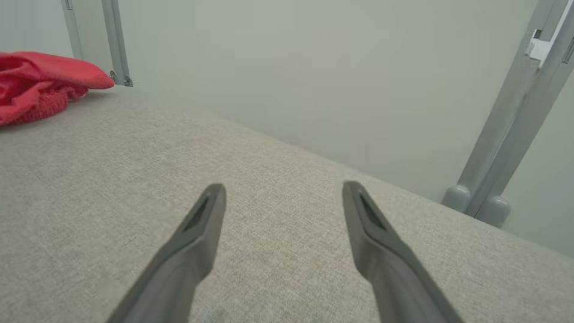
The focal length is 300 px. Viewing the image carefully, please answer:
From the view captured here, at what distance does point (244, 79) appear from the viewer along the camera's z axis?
65.0 centimetres

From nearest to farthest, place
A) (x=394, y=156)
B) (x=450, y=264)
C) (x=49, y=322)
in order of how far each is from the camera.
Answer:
(x=49, y=322)
(x=450, y=264)
(x=394, y=156)

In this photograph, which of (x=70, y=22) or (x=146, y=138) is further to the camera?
(x=70, y=22)

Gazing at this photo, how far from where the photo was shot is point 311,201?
0.722ft

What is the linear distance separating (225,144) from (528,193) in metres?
0.470

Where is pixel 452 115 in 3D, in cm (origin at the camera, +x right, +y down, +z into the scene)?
(25.9, -7.2, 47.2)

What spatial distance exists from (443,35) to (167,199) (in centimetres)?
44.1

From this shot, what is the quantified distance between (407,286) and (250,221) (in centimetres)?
13.5

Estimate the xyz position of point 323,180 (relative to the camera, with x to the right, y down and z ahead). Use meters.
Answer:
(0.031, 0.016, 0.251)

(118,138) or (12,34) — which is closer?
(118,138)

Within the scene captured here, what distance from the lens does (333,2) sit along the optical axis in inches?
19.40

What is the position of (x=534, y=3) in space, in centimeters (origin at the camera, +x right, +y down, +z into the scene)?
(30.8, -19.8, 37.2)

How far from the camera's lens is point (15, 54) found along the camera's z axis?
0.937ft

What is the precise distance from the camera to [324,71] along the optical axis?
1.804 ft

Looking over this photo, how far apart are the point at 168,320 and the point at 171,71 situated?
2.619 feet

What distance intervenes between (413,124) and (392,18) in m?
0.171

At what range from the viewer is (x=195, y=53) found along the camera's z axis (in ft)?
2.279

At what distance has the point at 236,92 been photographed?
0.675 metres

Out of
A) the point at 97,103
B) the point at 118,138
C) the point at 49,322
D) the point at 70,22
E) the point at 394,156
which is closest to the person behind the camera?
the point at 49,322

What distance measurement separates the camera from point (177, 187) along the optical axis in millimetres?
215

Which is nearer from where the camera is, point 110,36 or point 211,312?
point 211,312

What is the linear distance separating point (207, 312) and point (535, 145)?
1.656 feet

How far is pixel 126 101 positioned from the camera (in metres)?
0.374
